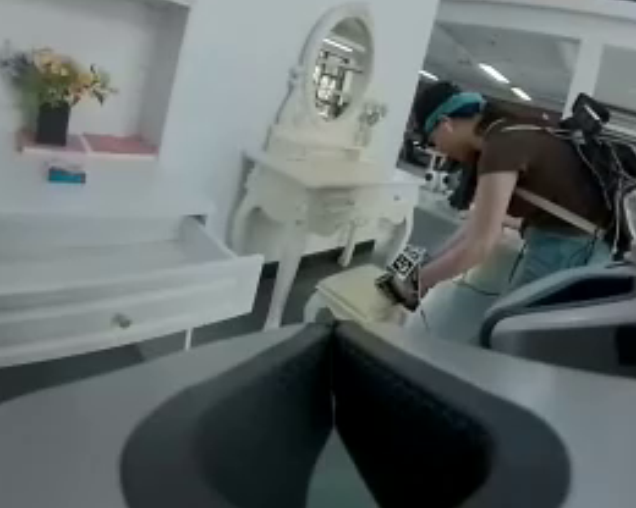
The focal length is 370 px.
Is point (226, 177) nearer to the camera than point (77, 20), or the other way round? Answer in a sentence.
Measured from the camera, the closer of point (77, 20) and point (226, 177) is point (77, 20).
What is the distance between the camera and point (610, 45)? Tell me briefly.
In this image, the depth of point (610, 45) is roughly 2.80m.
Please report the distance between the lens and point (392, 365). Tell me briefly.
The camera's distance to point (392, 365) comes out to 0.09m.
